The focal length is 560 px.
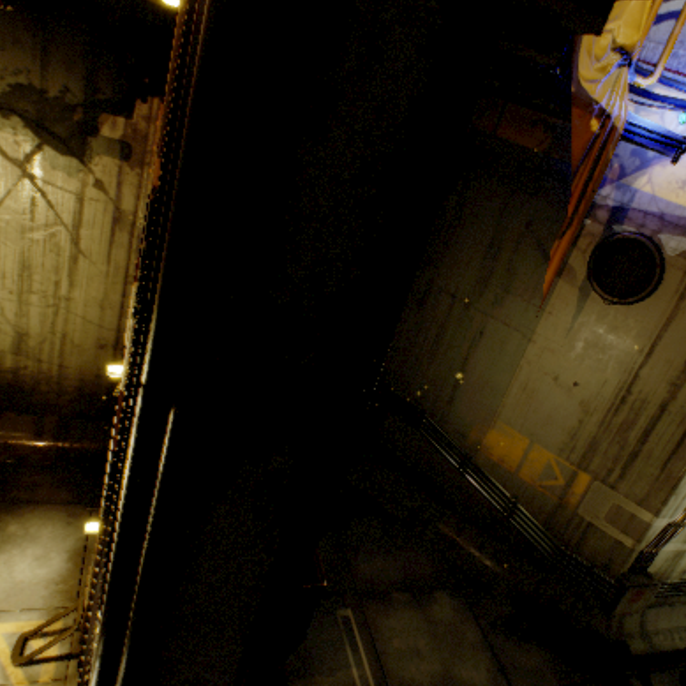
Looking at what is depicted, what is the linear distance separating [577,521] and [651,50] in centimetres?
555

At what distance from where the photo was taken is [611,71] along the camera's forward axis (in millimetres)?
5242

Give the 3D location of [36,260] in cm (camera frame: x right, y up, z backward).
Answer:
(-334, 90, -676)

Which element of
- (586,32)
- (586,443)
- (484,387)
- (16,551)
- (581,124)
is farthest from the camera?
(484,387)

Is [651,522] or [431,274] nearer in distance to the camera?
[651,522]

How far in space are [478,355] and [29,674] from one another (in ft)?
19.1

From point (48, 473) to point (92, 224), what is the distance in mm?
3101

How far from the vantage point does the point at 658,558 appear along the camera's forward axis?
22.1 ft

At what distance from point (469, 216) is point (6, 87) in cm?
514

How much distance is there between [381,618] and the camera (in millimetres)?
6559

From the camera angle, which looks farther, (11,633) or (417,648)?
(417,648)

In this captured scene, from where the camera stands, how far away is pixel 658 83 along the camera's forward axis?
5770 mm

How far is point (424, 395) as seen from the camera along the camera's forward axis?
8.15m

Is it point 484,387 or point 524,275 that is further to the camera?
point 484,387

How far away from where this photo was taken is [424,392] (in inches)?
321

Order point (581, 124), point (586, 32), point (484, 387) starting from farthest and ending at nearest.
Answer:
point (484, 387) > point (581, 124) > point (586, 32)

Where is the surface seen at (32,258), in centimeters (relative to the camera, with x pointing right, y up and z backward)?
(-337, 91, -674)

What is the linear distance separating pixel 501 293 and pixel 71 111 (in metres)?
5.18

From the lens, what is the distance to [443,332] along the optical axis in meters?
7.81

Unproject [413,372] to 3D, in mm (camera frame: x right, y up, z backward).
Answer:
(1091, -458, -8213)

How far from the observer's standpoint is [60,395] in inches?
298

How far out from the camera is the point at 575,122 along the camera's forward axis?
5230 millimetres

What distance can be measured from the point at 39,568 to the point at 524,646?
18.3 ft
